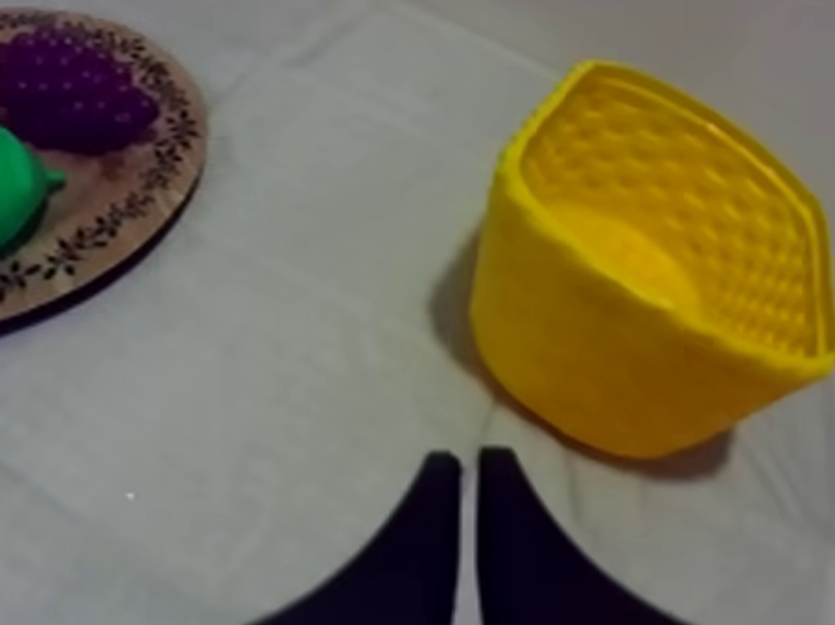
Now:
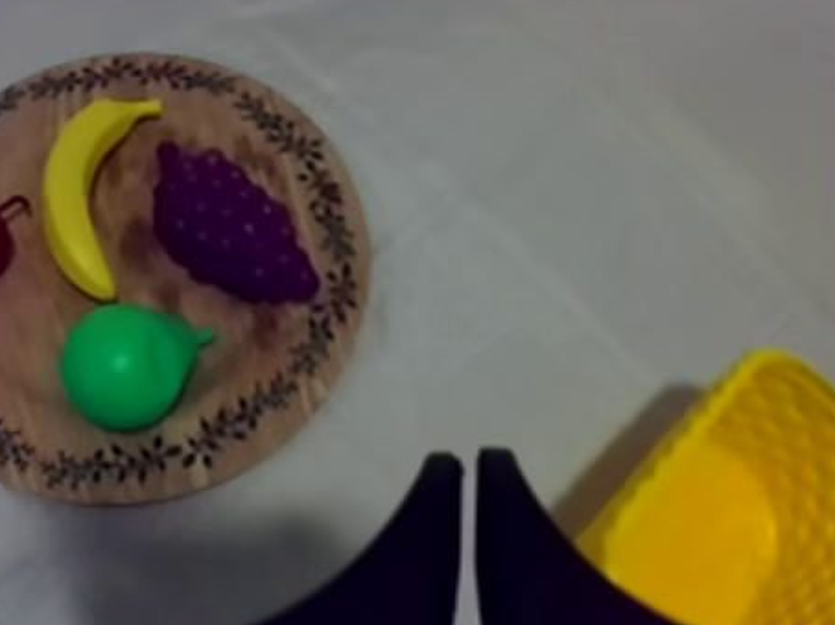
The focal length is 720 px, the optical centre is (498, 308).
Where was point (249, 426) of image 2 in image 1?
[110, 236]
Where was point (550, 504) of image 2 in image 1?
[442, 271]
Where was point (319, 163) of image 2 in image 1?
[143, 52]
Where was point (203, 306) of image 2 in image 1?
[50, 164]
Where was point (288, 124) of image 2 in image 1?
[109, 33]
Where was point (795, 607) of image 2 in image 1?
[740, 319]
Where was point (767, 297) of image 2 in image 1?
hidden
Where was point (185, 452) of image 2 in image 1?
[45, 268]
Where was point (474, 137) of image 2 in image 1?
[279, 29]
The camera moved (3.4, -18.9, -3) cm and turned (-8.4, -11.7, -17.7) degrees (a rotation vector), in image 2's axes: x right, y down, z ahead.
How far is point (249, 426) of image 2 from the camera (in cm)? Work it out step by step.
Same point in image 1: (110, 236)
Lens distortion: too large to triangulate
Estimated depth ≈ 35.7 cm
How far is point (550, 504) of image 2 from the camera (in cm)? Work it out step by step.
Same point in image 1: (442, 271)
Lens distortion: small
Without the rotation = (442, 271) rotated by (8.4, 11.7, 17.7) degrees = (619, 171)
Parallax in y = 171 - 504 = -333 px
Pixels from centre = 171 - 308 = -137 px
Depth = (focal length × move down - pixels from centre × move ahead) / parallax = (720 × (-18.9) - (-137) × (-3)) / (-333) = (-13608 - 411) / (-333) = -14019 / (-333) = 42.1 cm
